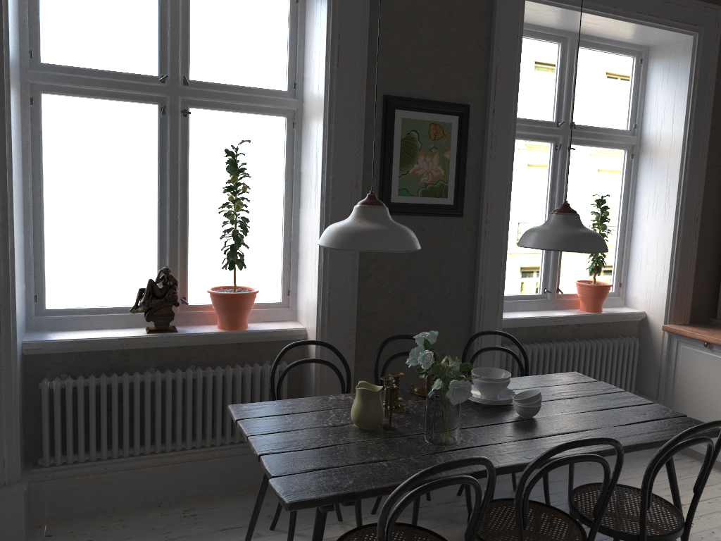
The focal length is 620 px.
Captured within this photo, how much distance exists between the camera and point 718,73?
421 centimetres

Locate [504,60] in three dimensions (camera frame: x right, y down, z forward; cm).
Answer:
(65, -117, 347)

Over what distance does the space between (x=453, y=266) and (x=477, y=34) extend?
128 cm

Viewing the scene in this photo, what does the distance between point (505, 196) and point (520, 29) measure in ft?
3.05

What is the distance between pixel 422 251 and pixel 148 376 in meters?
1.55

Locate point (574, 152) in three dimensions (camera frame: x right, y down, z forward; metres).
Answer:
(2.63, -1.65, 8.74)

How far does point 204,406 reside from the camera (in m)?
3.27

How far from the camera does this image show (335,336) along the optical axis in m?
3.26

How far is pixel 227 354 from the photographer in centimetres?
329

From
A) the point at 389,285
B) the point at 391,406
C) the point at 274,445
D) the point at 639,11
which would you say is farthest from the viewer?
the point at 639,11

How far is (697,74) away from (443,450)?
3226mm

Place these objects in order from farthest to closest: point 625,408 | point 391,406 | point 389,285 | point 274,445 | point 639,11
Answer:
point 639,11 → point 389,285 → point 625,408 → point 391,406 → point 274,445

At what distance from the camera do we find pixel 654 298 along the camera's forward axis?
14.4 feet

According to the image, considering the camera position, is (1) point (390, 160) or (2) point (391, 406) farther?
(1) point (390, 160)

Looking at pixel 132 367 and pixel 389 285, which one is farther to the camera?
pixel 389 285

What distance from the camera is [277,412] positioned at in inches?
102

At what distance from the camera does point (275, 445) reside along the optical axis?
88.8 inches

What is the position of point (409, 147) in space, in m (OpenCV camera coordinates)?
(0.12, -0.65, 3.32)

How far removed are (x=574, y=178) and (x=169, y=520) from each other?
23.9 feet

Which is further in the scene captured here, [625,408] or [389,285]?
[389,285]

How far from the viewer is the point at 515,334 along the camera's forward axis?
405 cm

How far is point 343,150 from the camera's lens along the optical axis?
3.15 metres

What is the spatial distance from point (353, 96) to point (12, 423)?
215cm
